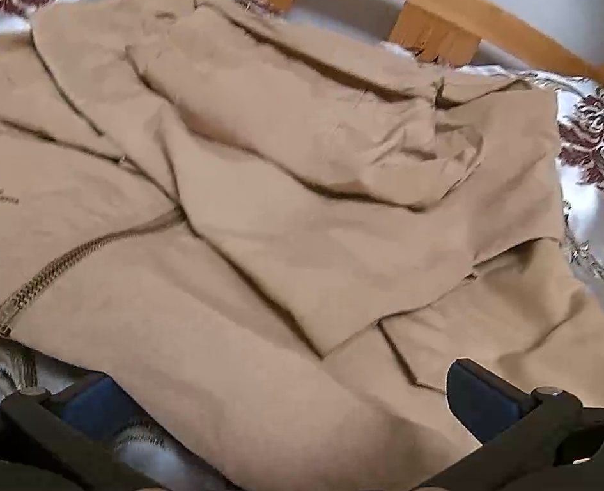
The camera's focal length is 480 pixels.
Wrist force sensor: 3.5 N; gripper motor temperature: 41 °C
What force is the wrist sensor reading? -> 3.5 N
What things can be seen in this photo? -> Tan garment, zipper, patterned fabric, wooden bars, gripper jaws
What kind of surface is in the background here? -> It is a light-coloured fabric with a dark floral pattern, with a wooden frame at its far edge.
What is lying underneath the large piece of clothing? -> A patterned fabric is underneath the clothing.
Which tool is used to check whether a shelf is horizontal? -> A spirit level
Please compare the surface at column 387, row 350 and the zipper near column 77, row 255 and say which is nearer to the camera. -> The zipper near column 77, row 255 is nearer the lens.
